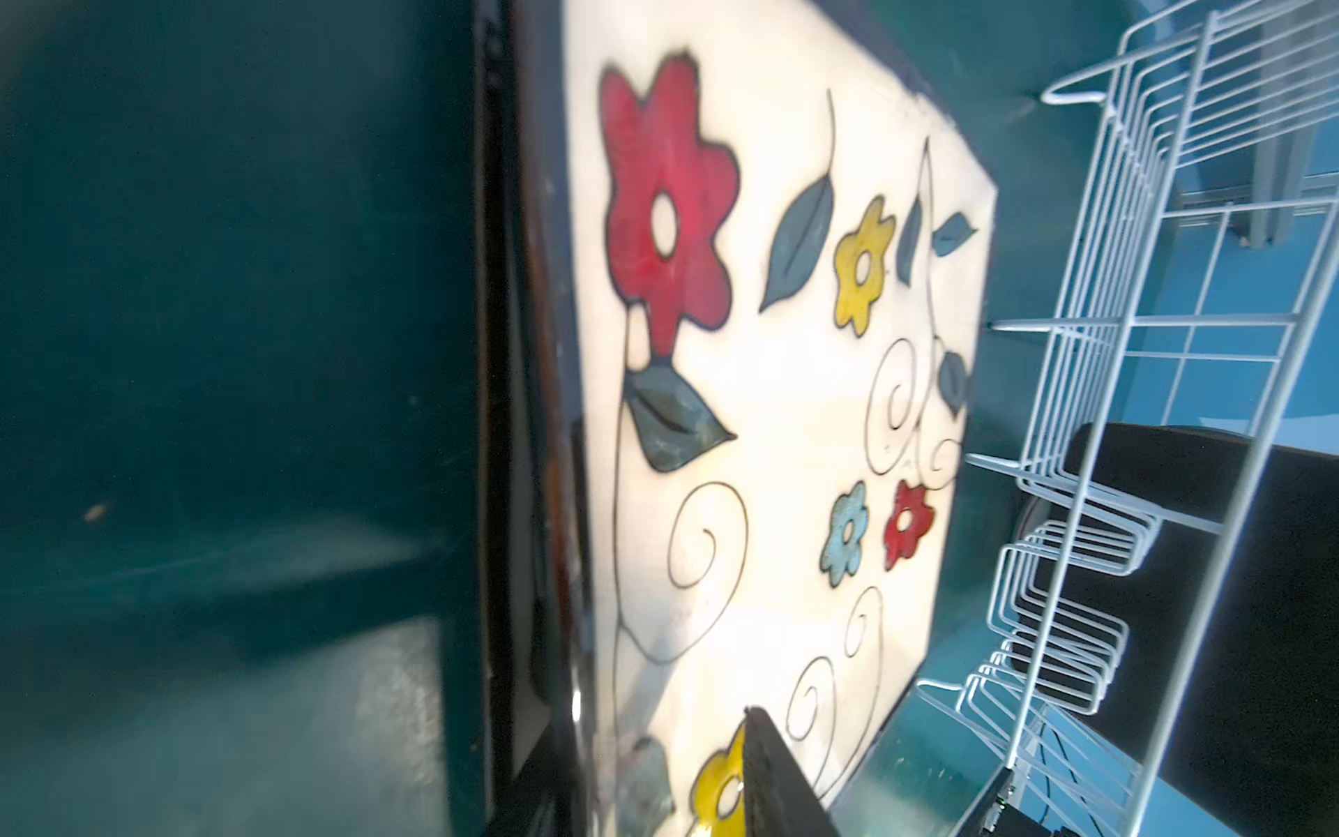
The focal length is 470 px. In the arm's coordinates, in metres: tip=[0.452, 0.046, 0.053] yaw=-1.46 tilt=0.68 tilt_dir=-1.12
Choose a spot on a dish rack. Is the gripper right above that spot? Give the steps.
Dish rack: at (1201, 74)
Spot straight below the gripper: (556, 631)
Error right in the picture ≈ 0.269 m
Error up in the picture ≈ 0.172 m
Picture right, in the arm's axes = (cos(yaw), sin(yaw)) = (cos(-1.46), sin(-1.46)) = (0.111, -0.994)
Picture up, in the arm's axes = (-sin(yaw), cos(yaw)) = (0.994, 0.111)
Move = error right × picture right + error up × picture up = 0.269 × (0.111, -0.994) + 0.172 × (0.994, 0.111) = (0.201, -0.248) m
Target = tip + move = (0.452, 0.046) + (0.201, -0.248) = (0.653, -0.202) m
Distance to move = √(0.201² + (-0.248)²) = 0.319 m
Lined up (within 0.02 m)? 0.319 ≥ 0.02, so no
